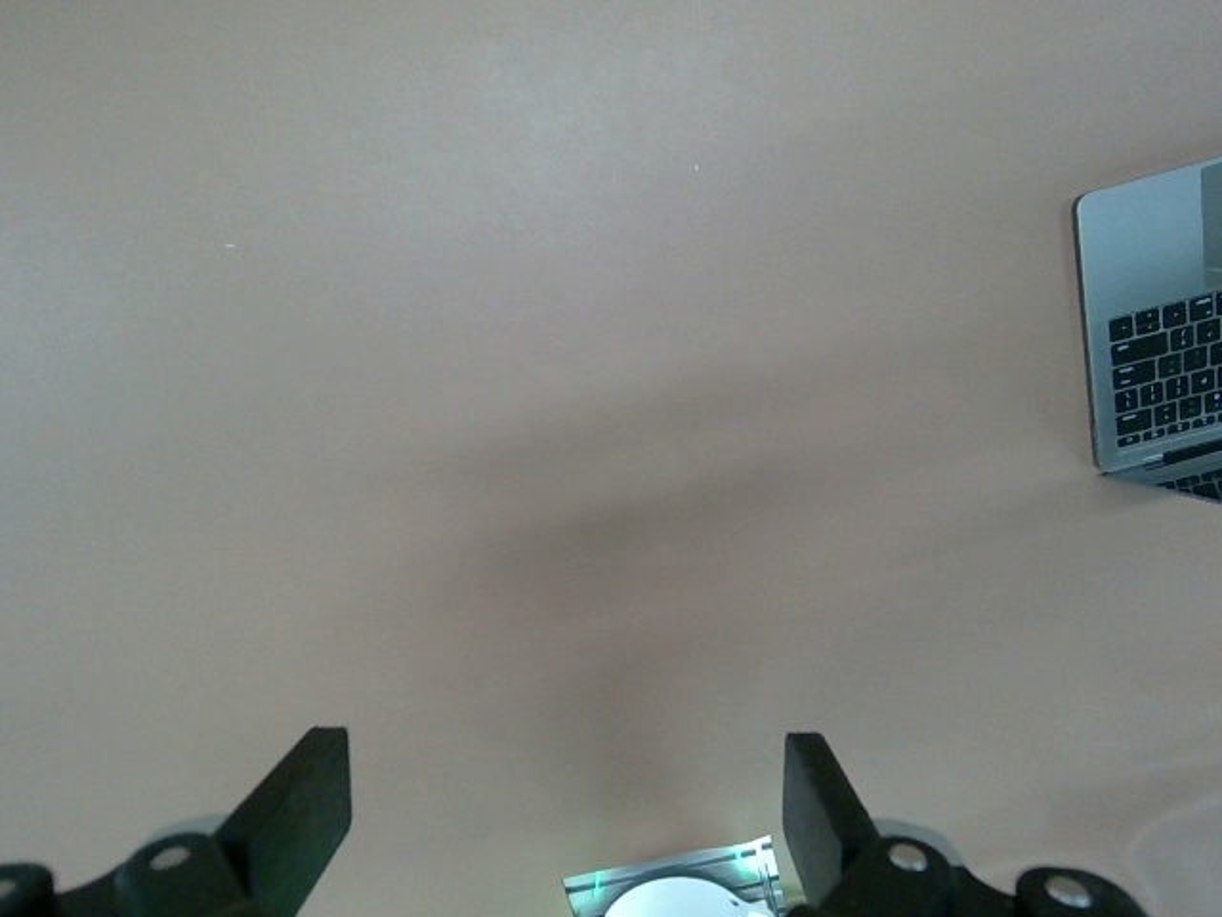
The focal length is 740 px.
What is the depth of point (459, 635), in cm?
60.1
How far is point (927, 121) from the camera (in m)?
0.497
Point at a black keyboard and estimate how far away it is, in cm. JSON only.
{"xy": [1169, 344], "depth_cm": 53.5}
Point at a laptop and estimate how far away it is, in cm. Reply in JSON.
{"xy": [1148, 234], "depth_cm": 51.4}
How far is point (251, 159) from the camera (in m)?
0.499
